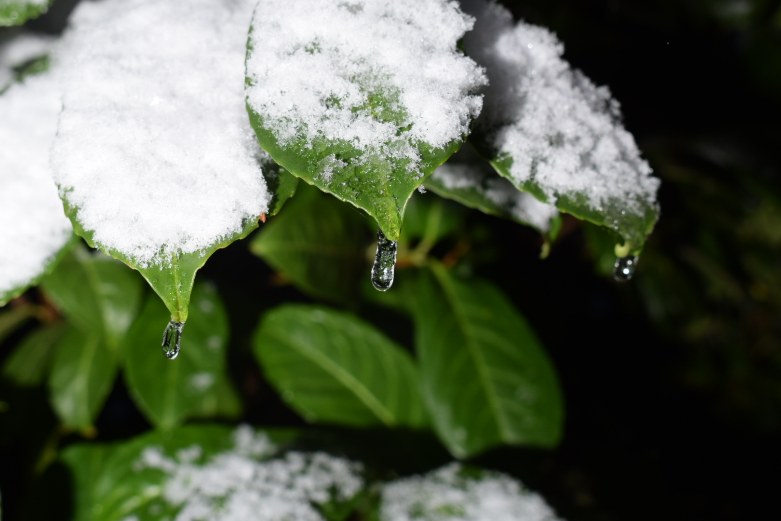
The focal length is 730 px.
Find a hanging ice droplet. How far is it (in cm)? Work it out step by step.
Location: (383, 262)
Edges: (382, 230), (382, 291)
Size in the image = 291 - 230 = 61 px
Physical size ≈ 1.2 cm
Depth = focal length · physical size / size in the image = 730 · 1.2 / 61 = 14.4 cm
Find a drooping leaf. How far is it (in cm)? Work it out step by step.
Location: (482, 367)
Edges: (429, 270), (524, 444)
Size in the image = √((524 - 429)² + (444 - 270)²) = 198 px
Physical size ≈ 6.2 cm
Depth = focal length · physical size / size in the image = 730 · 6.2 / 198 = 22.9 cm
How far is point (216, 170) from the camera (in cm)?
13.6
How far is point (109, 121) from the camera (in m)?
0.138
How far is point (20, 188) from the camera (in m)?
0.158
